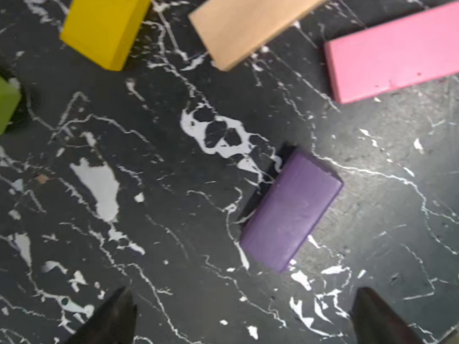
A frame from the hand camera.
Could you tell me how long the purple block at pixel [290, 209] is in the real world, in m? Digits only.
0.062
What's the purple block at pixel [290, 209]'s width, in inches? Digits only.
1.2
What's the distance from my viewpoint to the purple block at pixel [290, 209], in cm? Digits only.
15.1
